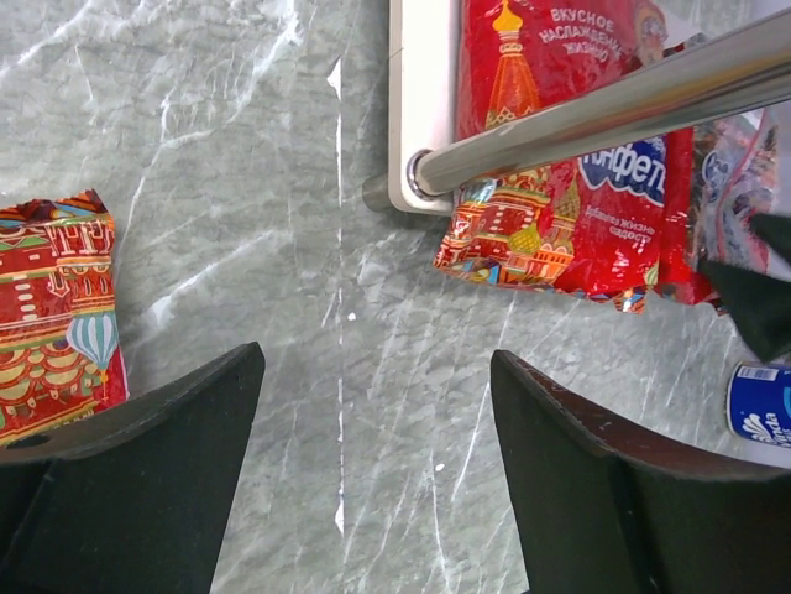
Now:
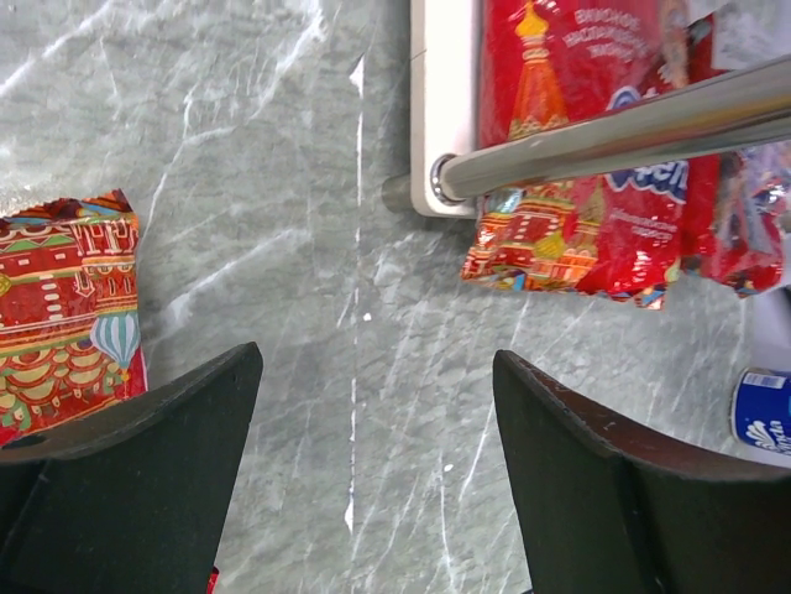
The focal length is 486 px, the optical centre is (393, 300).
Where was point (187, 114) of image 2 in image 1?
[164, 118]
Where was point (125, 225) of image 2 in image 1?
[100, 226]
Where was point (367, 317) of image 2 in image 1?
[352, 316]
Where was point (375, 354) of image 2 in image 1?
[361, 354]
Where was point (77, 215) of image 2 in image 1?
[51, 217]
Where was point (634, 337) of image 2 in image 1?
[624, 332]
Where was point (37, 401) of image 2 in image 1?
[12, 402]
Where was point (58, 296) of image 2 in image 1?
[32, 296]
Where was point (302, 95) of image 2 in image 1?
[279, 98]
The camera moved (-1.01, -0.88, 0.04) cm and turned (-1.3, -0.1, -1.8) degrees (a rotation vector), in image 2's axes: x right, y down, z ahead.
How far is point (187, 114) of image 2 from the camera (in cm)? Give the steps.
In image 1: (164, 118)
Lens distortion: small
Corrected for the turn = (164, 118) rotated by (1.3, 0.1, 1.8) degrees = (169, 98)
Disparity in x = 169 − 187 = -18 px
Pixels from centre = 169 − 393 = -224 px
Depth = (focal length × move right − pixels from centre × move ahead) ÷ disparity = (486 × (-1.01) − (-224) × 0.04) ÷ (-18) = (-490.86 − (-8.96)) ÷ (-18) = -481.9 ÷ (-18) = 26.8 cm
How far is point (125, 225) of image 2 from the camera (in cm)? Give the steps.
In image 1: (100, 226)
Lens distortion: small
Corrected for the turn = (100, 226) rotated by (1.3, 0.1, 1.8) degrees = (103, 206)
Disparity in x = 103 − 125 = -22 px
Pixels from centre = 103 − 393 = -290 px
Depth = (focal length × move right − pixels from centre × move ahead) ÷ disparity = (486 × (-1.01) − (-290) × 0.04) ÷ (-22) = (-490.86 − (-11.6)) ÷ (-22) = -479.26 ÷ (-22) = 21.8 cm
